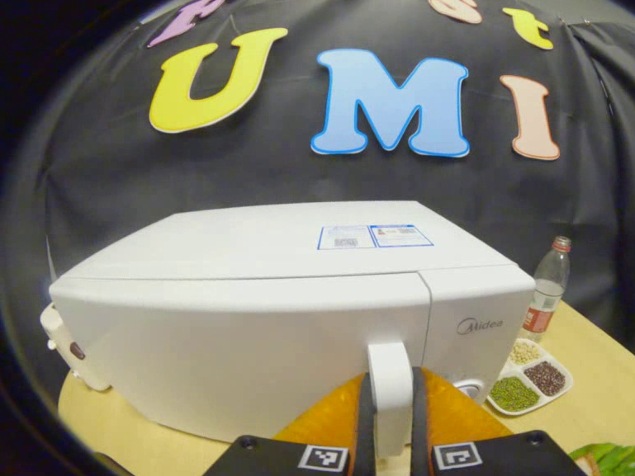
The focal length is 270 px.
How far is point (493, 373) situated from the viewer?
0.506 ft

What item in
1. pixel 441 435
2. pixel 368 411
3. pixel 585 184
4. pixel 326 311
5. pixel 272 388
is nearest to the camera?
pixel 441 435

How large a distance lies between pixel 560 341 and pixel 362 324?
52.0 centimetres

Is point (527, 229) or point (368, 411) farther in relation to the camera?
point (527, 229)

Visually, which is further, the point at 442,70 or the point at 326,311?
the point at 442,70

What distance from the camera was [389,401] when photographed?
0.350 ft

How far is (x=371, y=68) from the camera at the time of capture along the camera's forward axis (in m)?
0.490

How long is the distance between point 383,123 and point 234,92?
0.350 m

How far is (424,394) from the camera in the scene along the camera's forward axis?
0.100 m

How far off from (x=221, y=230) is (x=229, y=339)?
0.516 ft

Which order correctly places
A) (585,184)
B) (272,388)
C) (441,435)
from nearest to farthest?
(441,435)
(272,388)
(585,184)

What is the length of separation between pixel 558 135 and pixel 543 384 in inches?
29.07

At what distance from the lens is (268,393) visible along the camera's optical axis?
0.526 feet

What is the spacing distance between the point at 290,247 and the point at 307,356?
0.321 ft

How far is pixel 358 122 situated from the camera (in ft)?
1.760

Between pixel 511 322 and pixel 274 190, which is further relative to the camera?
pixel 274 190

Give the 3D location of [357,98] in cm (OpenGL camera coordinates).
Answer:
(6.5, 35.8, -51.6)

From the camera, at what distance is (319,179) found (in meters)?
0.564

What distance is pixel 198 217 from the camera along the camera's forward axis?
1.132 feet

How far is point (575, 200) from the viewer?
0.474 m

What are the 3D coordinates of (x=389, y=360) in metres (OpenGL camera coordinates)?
(0.036, -0.076, -0.125)

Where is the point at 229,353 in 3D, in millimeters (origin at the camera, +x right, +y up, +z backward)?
(-61, -79, -147)

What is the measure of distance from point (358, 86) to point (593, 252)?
85.8 centimetres
